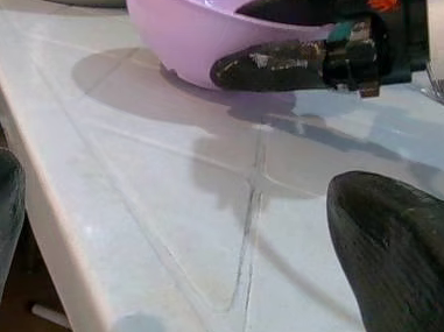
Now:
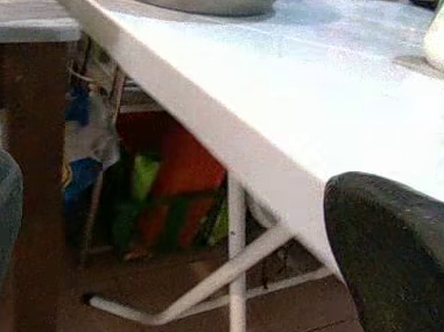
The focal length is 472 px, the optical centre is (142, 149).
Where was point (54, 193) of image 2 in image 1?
out of view
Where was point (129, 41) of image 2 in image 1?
out of view
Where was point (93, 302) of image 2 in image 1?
[35, 310]
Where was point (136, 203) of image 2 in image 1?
hidden
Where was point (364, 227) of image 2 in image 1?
on the gripper
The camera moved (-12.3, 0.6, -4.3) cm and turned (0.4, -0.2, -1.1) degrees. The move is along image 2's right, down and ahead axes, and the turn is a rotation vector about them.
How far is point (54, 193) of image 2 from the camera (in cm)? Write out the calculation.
Same point in image 1: out of view, so can't triangulate
Depth by eye: about 55.3 cm
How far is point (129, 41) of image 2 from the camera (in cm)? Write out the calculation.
Same point in image 1: out of view, so can't triangulate
Depth by eye: about 43.1 cm
